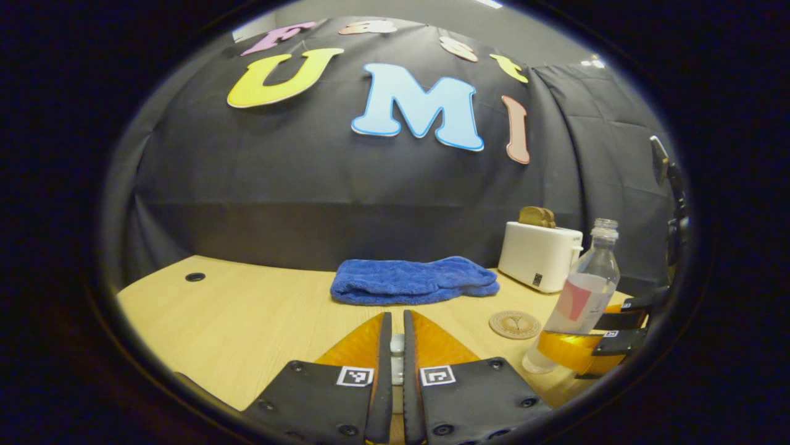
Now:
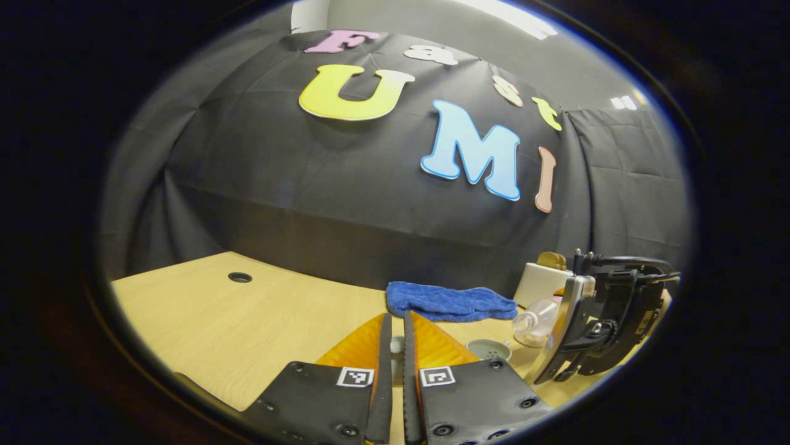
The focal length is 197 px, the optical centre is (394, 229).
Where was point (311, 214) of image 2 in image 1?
[249, 203]
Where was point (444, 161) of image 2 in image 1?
[380, 118]
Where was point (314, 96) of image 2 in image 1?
[240, 90]
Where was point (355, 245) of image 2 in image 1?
[296, 227]
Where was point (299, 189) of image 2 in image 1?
[235, 181]
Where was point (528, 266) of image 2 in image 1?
[509, 225]
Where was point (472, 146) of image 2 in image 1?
[414, 100]
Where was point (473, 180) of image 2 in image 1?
[419, 134]
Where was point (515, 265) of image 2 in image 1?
[497, 226]
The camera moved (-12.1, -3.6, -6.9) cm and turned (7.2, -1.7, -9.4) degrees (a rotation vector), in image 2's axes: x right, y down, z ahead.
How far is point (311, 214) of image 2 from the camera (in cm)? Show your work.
Same point in image 1: (249, 203)
Lens distortion: too large to triangulate
Estimated depth: about 47.9 cm
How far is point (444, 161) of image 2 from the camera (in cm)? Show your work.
Same point in image 1: (380, 118)
Lens distortion: too large to triangulate
Estimated depth: about 53.9 cm
